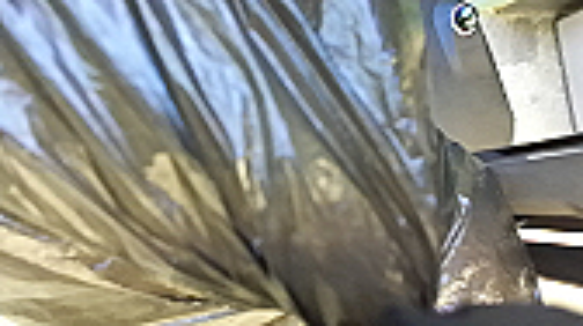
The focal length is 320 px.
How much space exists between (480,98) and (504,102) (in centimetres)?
5.3

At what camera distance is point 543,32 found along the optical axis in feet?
3.035

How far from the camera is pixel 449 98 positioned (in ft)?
1.750

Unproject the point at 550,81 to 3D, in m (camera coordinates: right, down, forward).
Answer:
(0.776, -0.246, 0.943)

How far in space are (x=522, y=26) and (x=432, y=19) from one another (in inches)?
23.39

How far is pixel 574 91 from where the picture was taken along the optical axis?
37.46 inches

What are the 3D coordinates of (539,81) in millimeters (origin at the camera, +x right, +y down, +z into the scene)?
(740, -244, 938)

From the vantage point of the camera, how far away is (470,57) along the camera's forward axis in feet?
1.812

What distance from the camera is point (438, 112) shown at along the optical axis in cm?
52.2

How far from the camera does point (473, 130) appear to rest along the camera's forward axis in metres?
0.539

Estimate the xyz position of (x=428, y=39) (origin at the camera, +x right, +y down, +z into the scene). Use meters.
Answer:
(0.229, -0.207, 0.526)

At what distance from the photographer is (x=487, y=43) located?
568mm

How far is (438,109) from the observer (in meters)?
0.522

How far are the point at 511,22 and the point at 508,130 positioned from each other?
54.8 centimetres

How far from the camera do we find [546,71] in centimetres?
93.8
